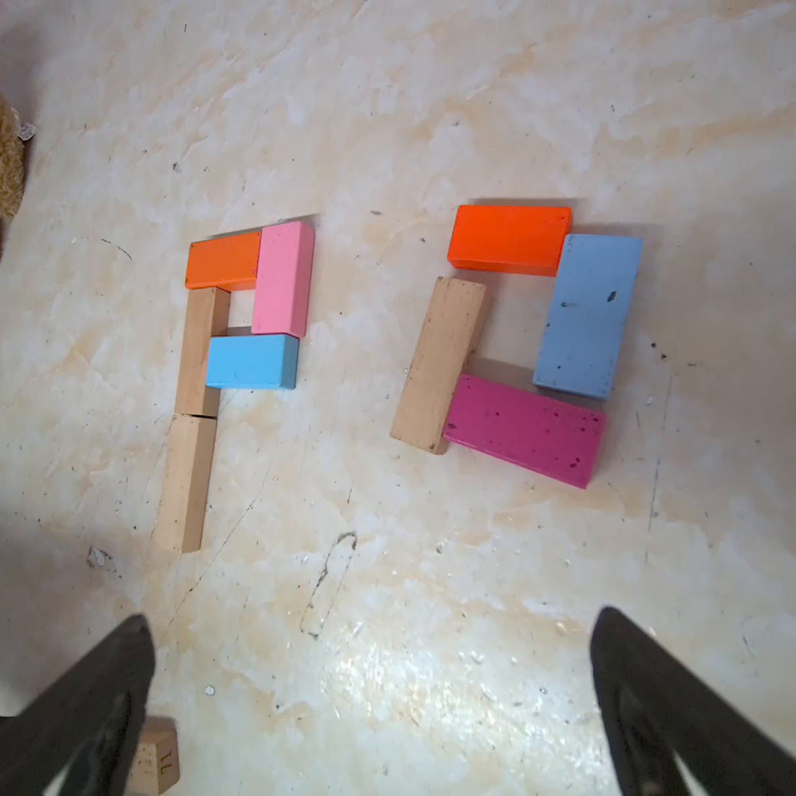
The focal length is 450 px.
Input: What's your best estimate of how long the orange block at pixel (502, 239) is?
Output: 0.048 meters.
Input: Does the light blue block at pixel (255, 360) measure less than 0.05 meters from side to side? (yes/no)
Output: Yes.
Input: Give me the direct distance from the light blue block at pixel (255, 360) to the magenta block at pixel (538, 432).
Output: 0.155 meters.
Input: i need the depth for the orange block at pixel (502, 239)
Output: 0.200 meters.
